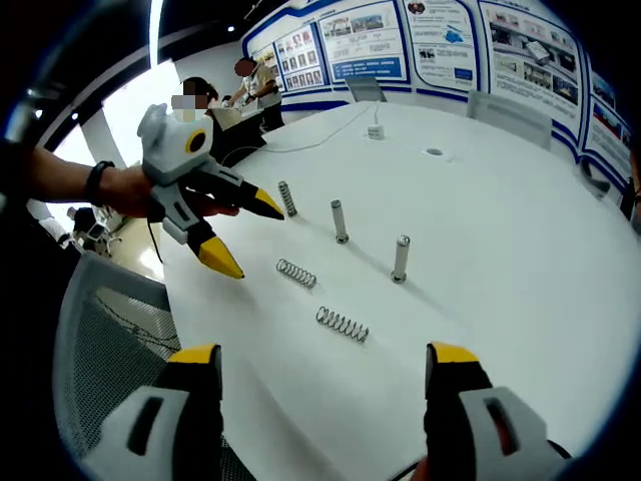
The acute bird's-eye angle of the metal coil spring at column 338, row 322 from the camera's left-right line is 33°.
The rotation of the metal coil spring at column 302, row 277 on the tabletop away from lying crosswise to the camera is 38°.
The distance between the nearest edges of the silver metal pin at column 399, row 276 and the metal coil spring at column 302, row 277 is 8.2 cm.
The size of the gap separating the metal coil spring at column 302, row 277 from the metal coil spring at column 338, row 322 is 3.1 cm.
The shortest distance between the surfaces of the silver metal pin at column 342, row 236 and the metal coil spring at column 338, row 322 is 9.3 cm.
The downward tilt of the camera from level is 44°.
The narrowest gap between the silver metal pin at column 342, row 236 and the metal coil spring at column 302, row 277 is 5.8 cm.
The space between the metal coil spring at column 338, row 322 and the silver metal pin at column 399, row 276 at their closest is 6.0 cm.
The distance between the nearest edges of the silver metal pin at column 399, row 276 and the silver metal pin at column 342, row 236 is 7.5 cm.
